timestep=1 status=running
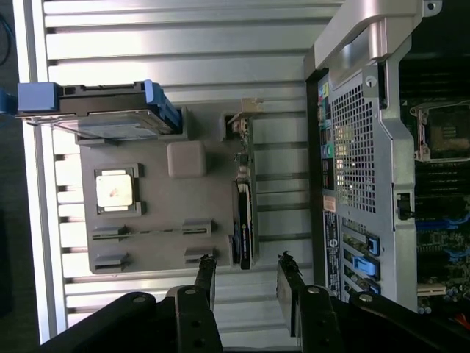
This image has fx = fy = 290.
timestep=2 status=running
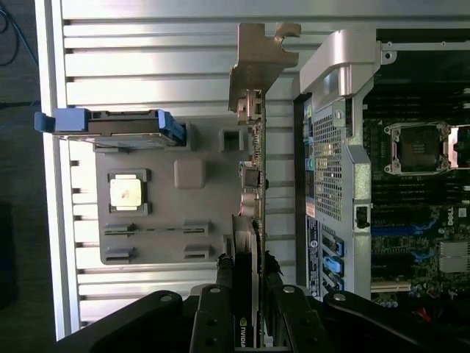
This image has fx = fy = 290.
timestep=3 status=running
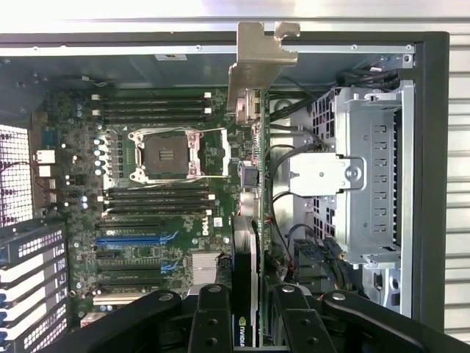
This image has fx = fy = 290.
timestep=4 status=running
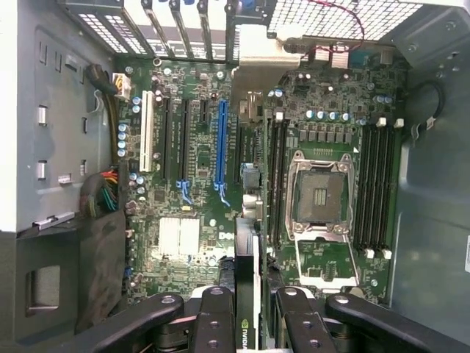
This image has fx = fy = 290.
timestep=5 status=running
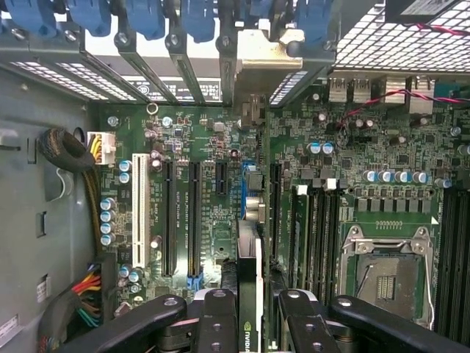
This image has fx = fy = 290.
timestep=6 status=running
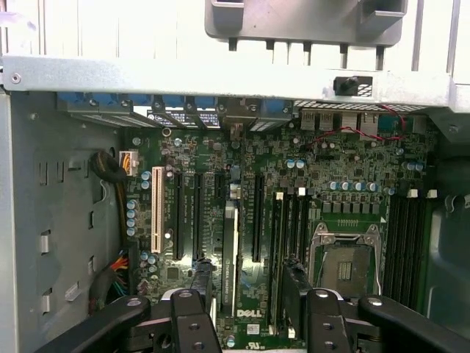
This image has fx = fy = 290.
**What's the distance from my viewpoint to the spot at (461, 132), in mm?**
From where the picture was taken, the spot at (461, 132) is about 232 mm away.

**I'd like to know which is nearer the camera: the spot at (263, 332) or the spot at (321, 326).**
For the spot at (263, 332) versus the spot at (321, 326), closer to the camera is the spot at (321, 326).

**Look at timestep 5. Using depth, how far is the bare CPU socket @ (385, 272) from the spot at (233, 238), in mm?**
As the crow flies, the bare CPU socket @ (385, 272) to the spot at (233, 238) is 127 mm.

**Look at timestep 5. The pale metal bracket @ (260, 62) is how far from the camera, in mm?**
The pale metal bracket @ (260, 62) appears at a camera distance of 118 mm.

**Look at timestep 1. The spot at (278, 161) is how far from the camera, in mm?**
The camera's distance to the spot at (278, 161) comes out to 375 mm.

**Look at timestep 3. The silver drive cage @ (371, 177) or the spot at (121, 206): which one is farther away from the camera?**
Of the silver drive cage @ (371, 177) and the spot at (121, 206), the one with the larger depth is the spot at (121, 206).

